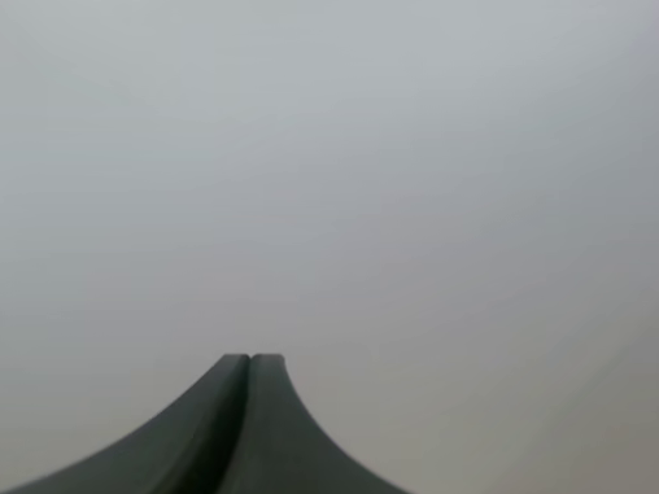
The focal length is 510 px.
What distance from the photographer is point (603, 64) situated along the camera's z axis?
0.462m

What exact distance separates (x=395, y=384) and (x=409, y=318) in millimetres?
64

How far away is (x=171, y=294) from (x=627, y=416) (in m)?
0.439

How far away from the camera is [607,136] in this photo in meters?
0.461

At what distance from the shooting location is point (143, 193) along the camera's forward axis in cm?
50.2

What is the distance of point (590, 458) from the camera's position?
46.5 centimetres

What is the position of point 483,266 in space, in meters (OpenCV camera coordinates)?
(0.141, 0.018, 0.470)

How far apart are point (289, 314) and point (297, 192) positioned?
0.117 metres

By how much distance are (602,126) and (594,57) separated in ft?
0.206

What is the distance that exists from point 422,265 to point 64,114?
0.396 m

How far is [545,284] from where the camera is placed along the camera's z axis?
1.528 feet

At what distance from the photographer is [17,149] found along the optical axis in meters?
0.515

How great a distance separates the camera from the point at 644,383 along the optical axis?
1.512 ft

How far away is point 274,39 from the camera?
1.643 feet

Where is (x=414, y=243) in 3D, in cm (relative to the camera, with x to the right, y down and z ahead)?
(7.9, -0.4, 47.5)

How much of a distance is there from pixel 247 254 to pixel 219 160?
98 mm

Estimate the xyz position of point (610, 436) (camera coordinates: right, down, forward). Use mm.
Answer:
(254, 172, 463)

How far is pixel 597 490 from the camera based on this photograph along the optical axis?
464 mm
